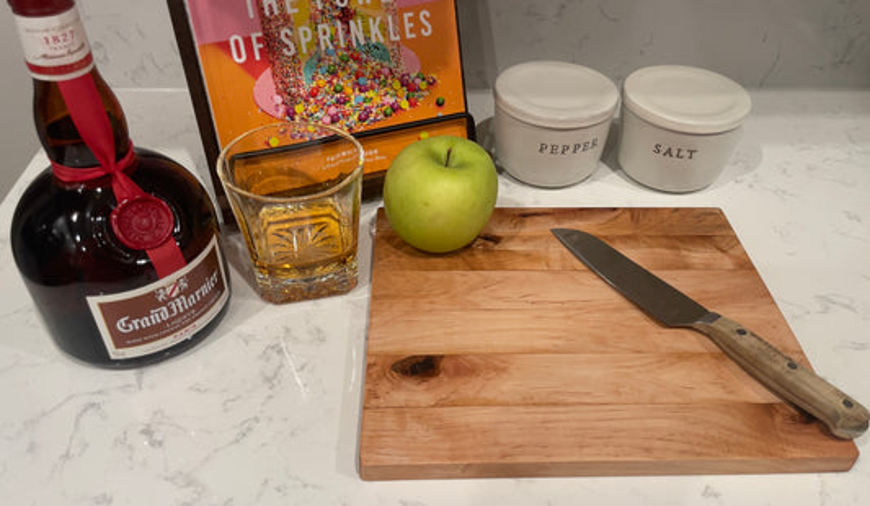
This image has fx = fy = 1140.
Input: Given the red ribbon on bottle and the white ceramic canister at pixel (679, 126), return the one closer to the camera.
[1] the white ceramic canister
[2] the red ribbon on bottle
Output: [2]
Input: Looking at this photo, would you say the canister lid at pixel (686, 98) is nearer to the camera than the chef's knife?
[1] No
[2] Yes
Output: [1]
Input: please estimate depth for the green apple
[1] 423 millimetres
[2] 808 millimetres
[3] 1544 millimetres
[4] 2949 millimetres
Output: [2]
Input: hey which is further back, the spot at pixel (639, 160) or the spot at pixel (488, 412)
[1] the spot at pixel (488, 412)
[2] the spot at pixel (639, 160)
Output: [2]
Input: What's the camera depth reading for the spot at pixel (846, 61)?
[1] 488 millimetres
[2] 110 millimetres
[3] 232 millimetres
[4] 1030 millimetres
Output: [4]
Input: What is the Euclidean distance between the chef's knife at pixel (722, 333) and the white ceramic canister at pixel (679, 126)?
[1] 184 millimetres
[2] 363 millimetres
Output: [1]
